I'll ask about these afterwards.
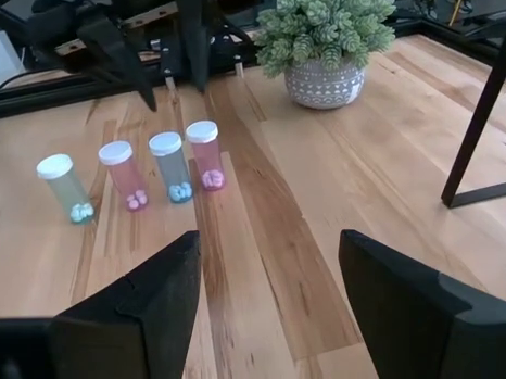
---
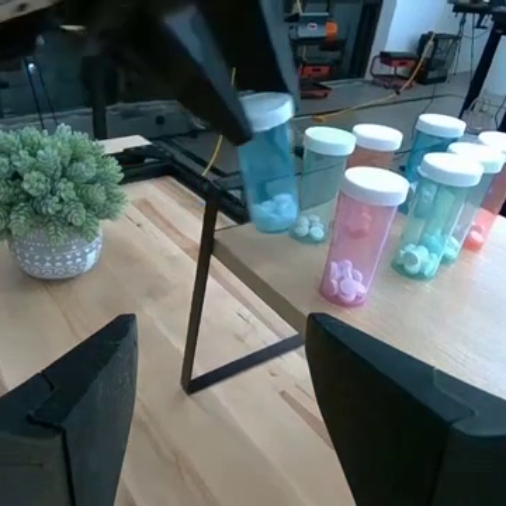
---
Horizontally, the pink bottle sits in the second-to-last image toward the left.
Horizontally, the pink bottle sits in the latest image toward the right.
